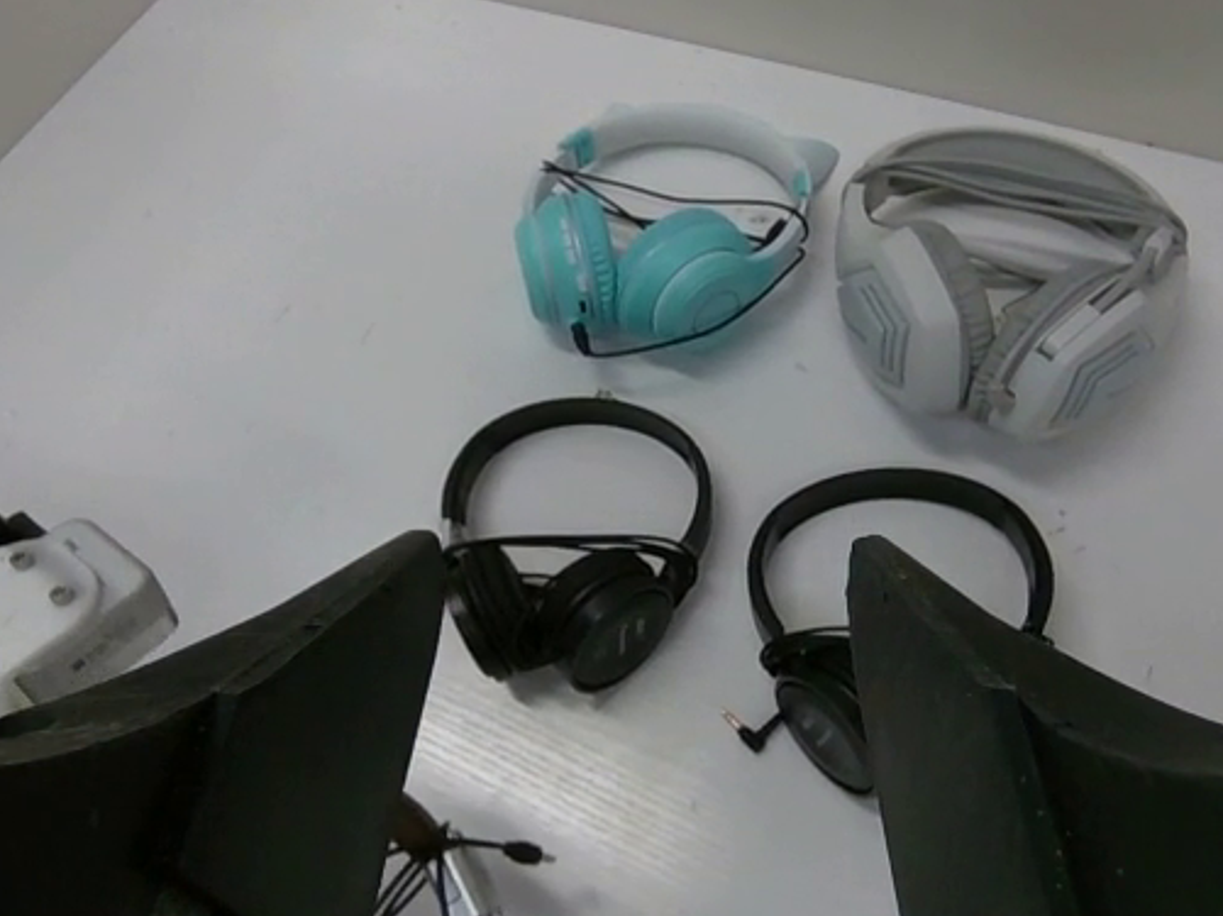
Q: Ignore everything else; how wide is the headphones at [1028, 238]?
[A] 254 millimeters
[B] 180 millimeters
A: [B]
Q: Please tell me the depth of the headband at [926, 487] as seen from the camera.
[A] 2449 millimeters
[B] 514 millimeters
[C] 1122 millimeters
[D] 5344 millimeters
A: [B]
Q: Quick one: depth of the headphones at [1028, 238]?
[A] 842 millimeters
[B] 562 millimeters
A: [B]
